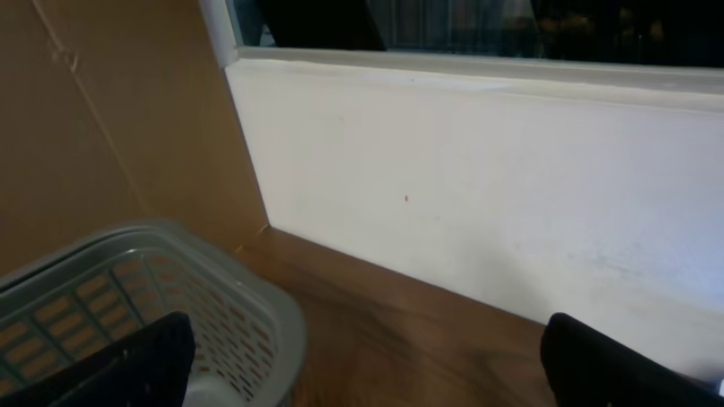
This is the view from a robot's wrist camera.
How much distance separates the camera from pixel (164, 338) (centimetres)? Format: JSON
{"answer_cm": 8.4}
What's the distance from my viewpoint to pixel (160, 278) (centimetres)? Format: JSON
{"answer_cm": 41.4}
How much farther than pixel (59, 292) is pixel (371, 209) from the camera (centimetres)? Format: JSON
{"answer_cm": 28.2}
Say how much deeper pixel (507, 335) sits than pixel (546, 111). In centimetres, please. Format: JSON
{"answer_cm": 15.0}
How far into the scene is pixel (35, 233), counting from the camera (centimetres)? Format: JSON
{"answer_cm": 46.9}
